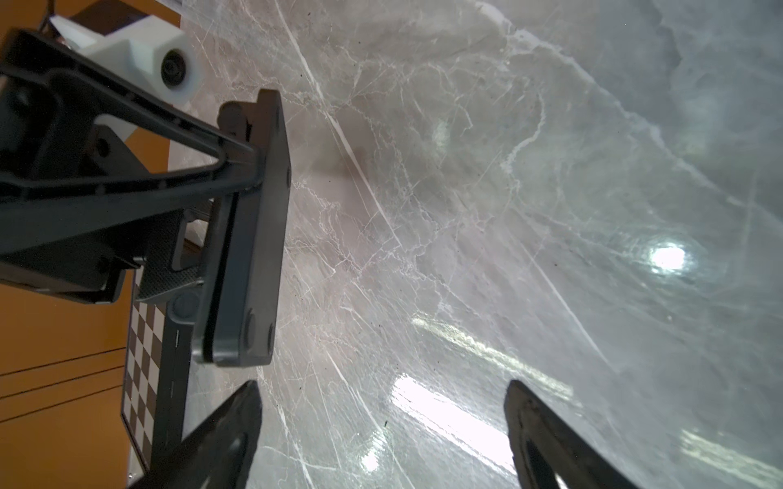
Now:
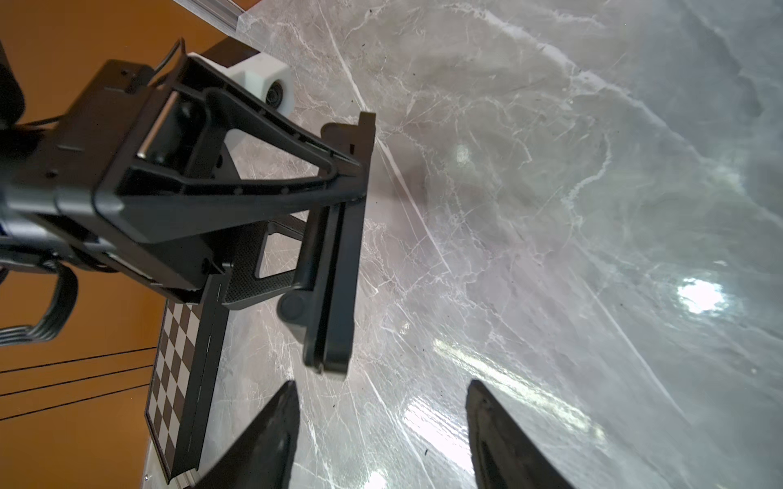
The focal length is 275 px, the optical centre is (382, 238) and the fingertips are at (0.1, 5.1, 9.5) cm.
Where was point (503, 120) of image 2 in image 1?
[445, 86]
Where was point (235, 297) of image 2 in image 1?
[149, 292]
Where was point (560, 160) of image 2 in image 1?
[498, 124]
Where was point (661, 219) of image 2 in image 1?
[590, 177]
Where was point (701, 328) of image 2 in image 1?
[625, 281]
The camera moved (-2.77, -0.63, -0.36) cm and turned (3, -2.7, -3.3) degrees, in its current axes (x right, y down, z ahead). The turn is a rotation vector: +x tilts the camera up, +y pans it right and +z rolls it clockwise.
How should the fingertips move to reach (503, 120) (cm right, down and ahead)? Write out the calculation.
In image 1: (445, 86)
Lens distortion: small
Corrected for the turn = (445, 86) rotated by (-3, 2.7, 3.3) degrees = (465, 107)
Shift in x = 465 - 503 = -38 px
Pixels from centre = 465 - 382 = 83 px
Depth = (focal length * move right - pixels from centre * move ahead) / shift = (275 * (-2.77) - 83 * (-0.36)) / (-38) = (-761.75 - (-29.88)) / (-38) = -731.87 / (-38) = 19.3 cm
Right of the camera ~ 8.5 cm
Down from the camera ~ -7.8 cm
Offset = (right, down, depth) - fingertips = (8.5, -7.8, 19.3) - (0.1, 5.1, 9.5) = (8.4, -12.9, 9.8) cm
Between the fingers? no
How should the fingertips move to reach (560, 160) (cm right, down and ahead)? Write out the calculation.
In image 1: (498, 124)
Lens distortion: small
Corrected for the turn = (498, 124) rotated by (-3, 2.7, 3.3) degrees = (517, 145)
Shift in x = 517 - 560 = -43 px
Pixels from centre = 517 - 382 = 135 px
Depth = (focal length * move right - pixels from centre * move ahead) / shift = (275 * (-2.77) - 135 * (-0.36)) / (-43) = (-761.75 - (-48.6)) / (-43) = -713.15 / (-43) = 16.6 cm
Right of the camera ~ 10.7 cm
Down from the camera ~ -4.4 cm
Offset = (right, down, depth) - fingertips = (10.7, -4.4, 16.6) - (0.1, 5.1, 9.5) = (10.6, -9.5, 7.1) cm
Between the fingers? no
